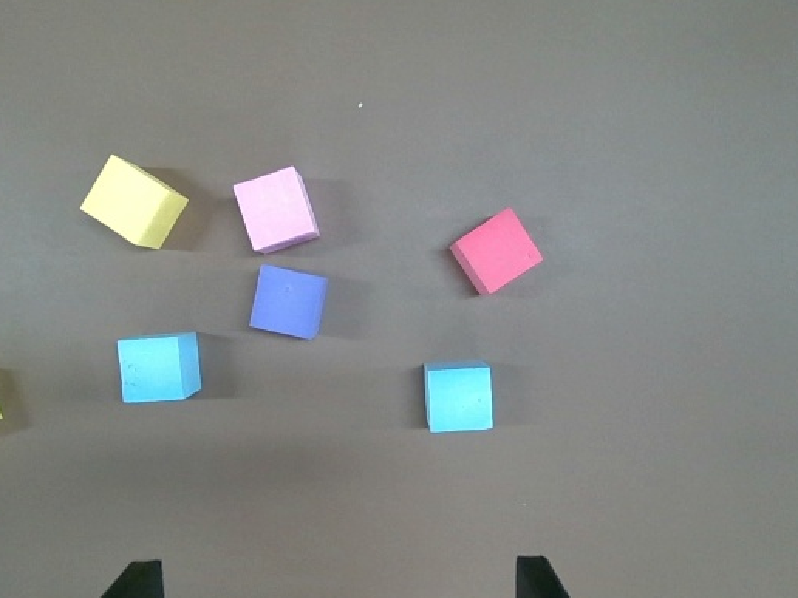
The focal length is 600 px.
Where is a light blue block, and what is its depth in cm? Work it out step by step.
Pixel: (456, 387)
Edges: (457, 362), (460, 429)
Apparent size = √((460 - 457)² + (429 - 362)²) = 67 px
True size ≈ 6.5 cm
Depth = focal length · true size / apparent size = 600 · 6.5 / 67 = 58.2 cm
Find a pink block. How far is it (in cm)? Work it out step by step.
Pixel: (277, 214)
Edges: (265, 175), (288, 247)
Apparent size = √((288 - 265)² + (247 - 175)²) = 76 px
True size ≈ 6.9 cm
Depth = focal length · true size / apparent size = 600 · 6.9 / 76 = 54.5 cm
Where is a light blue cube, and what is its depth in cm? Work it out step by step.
Pixel: (161, 365)
Edges: (121, 371), (198, 365)
Apparent size = √((198 - 121)² + (371 - 365)²) = 77 px
True size ≈ 7.2 cm
Depth = focal length · true size / apparent size = 600 · 7.2 / 77 = 56.1 cm
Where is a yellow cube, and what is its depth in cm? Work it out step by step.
Pixel: (130, 201)
Edges: (116, 233), (151, 175)
Apparent size = √((151 - 116)² + (233 - 175)²) = 68 px
True size ≈ 6.3 cm
Depth = focal length · true size / apparent size = 600 · 6.3 / 68 = 55.6 cm
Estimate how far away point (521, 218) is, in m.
0.606
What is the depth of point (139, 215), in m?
0.554
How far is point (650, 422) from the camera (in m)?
0.624
